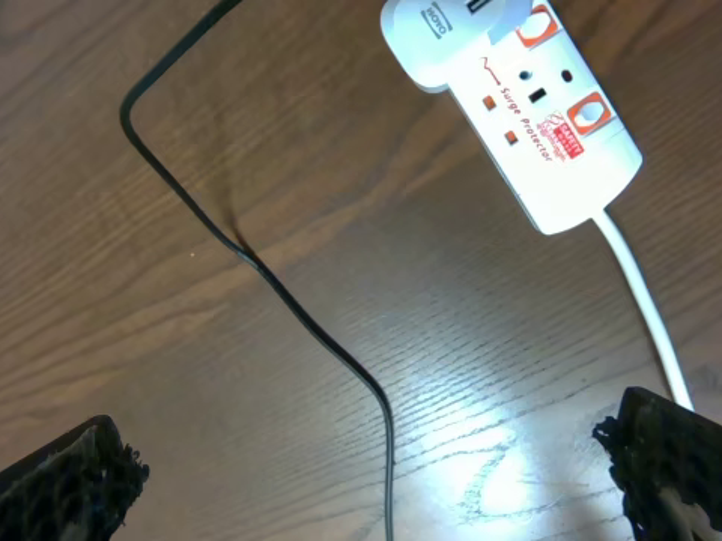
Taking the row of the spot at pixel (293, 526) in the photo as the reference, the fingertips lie above it.
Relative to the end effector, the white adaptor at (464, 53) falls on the right.
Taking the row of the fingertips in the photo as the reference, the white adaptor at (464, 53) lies above it.
